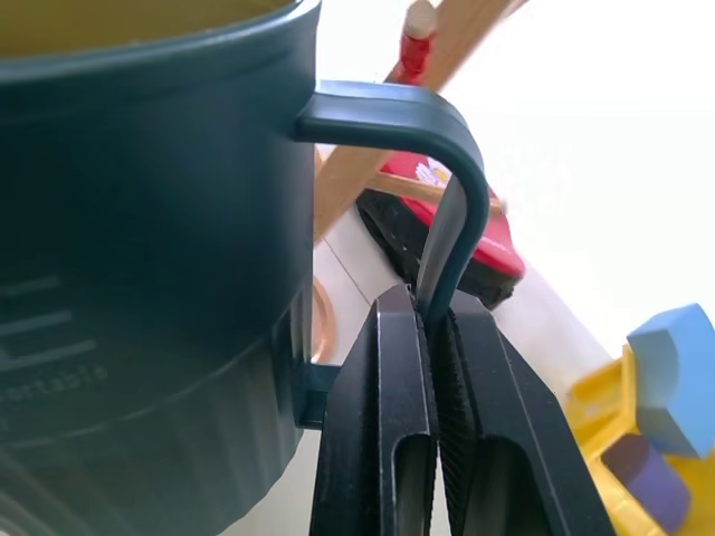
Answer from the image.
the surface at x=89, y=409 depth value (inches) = 2.6
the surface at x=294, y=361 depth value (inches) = 3.6
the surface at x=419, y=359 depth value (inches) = 2.7
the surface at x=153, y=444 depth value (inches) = 3.0
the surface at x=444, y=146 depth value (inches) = 2.4
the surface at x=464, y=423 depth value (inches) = 2.5
